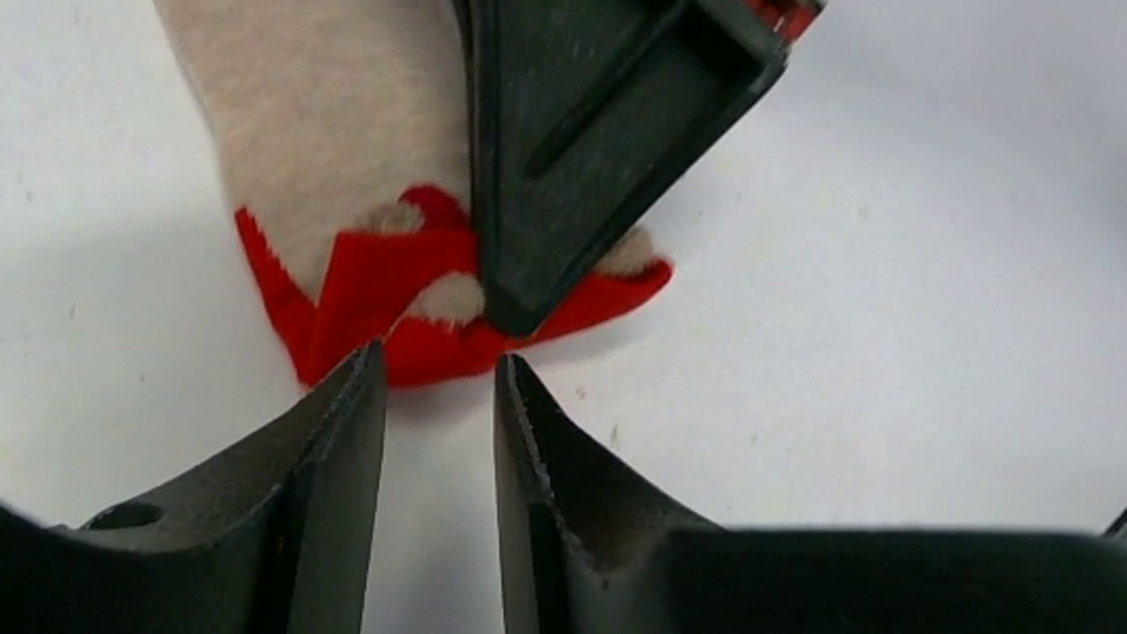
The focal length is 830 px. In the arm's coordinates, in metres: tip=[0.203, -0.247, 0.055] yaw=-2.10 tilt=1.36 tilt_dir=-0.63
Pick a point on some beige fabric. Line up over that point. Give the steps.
Beige fabric: at (298, 1)
Going straight down, the gripper lands at: (352, 432)
Gap right in the picture ≈ -0.027 m
Gap up in the picture ≈ 0.112 m
Picture right, in the arm's axes = (cos(yaw), sin(yaw)) = (cos(-2.10), sin(-2.10)) = (-0.505, -0.863)
Picture up, in the arm's axes = (-sin(yaw), cos(yaw)) = (0.863, -0.505)
Move = gap right · picture right + gap up · picture up = -0.027 · (-0.505, -0.863) + 0.112 · (0.863, -0.505) = (0.110, -0.033) m
Target = tip + move = (0.203, -0.247) + (0.110, -0.033) = (0.313, -0.280) m
Length of the move = √(0.110² + (-0.033)²) = 0.115 m
Lined up before the move (within 0.02 m)? 0.115 ≥ 0.02, so no
